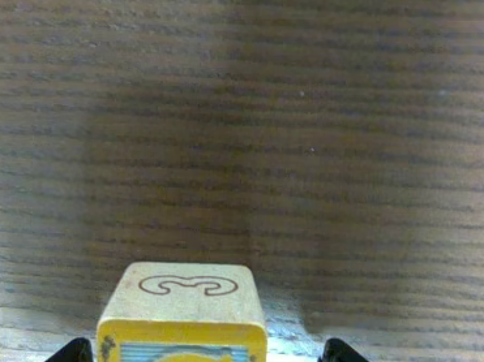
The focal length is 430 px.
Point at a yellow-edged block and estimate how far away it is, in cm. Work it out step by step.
Position in the image: (180, 324)
Edges: (98, 355), (265, 355)
Span in the image = 265 - 98 = 167 px
Actual span ~ 2.9 cm
Depth = focal length * actual span / span in the image = 430 * 2.9 / 167 = 7.5 cm
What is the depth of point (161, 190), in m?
0.10
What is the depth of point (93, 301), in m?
0.10
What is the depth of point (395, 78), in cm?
9.2
